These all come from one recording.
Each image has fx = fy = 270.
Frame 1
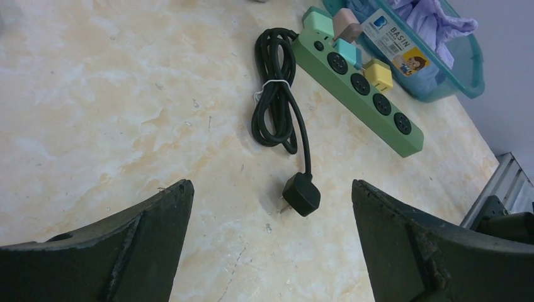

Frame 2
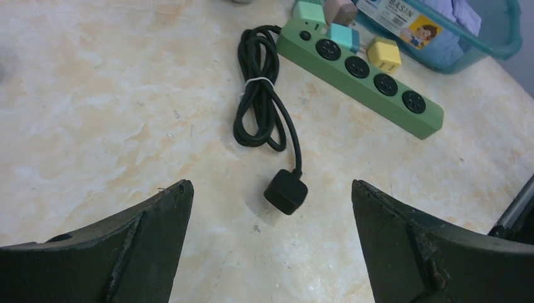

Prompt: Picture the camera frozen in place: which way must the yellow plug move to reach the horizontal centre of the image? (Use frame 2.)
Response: Left.

